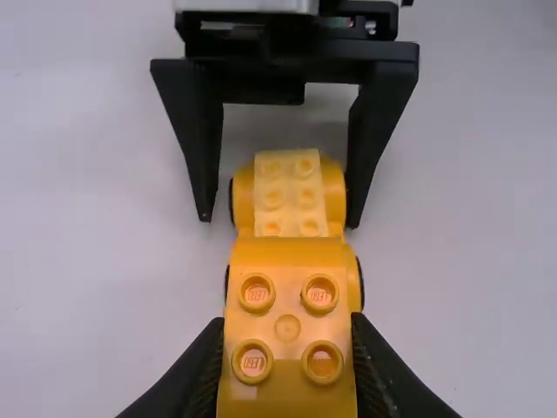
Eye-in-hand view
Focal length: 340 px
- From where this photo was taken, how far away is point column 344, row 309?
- The depth is 8.5 centimeters.
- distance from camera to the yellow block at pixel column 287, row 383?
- 7.7 centimeters.
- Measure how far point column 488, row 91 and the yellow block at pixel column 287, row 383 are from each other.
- Best guess: 24.8 centimeters.
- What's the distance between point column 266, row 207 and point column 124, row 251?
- Around 9.1 centimeters, point to point.
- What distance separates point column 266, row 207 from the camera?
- Its depth is about 15.0 centimeters.
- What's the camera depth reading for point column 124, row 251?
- About 18.5 centimeters.
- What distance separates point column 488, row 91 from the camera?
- It's roughly 23.8 centimeters from the lens.
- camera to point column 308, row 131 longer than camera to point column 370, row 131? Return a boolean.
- True
